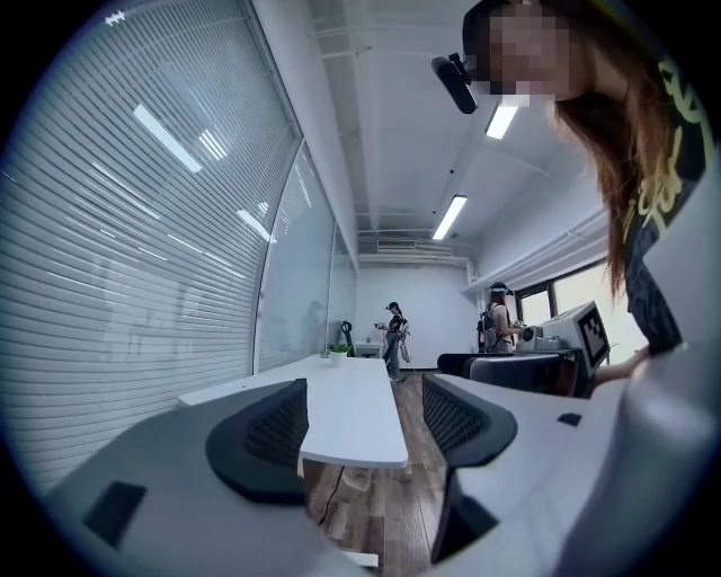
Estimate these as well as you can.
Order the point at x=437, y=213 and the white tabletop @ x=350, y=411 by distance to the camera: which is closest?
The white tabletop @ x=350, y=411 is in front.

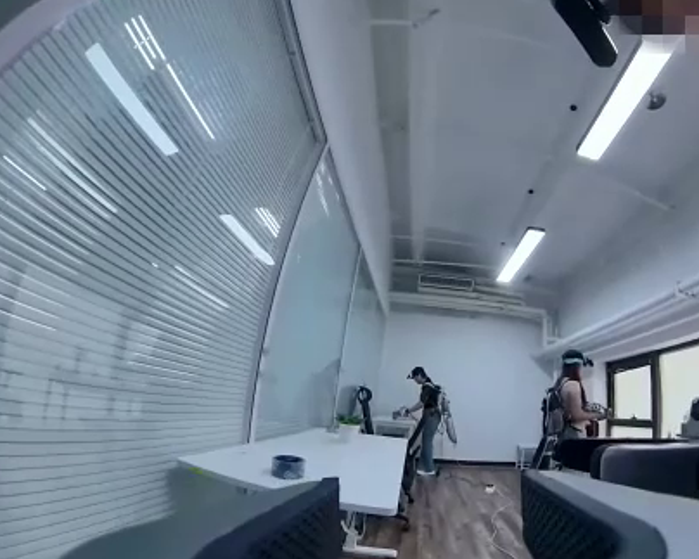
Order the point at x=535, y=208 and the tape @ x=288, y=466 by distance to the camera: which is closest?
The tape @ x=288, y=466 is in front.

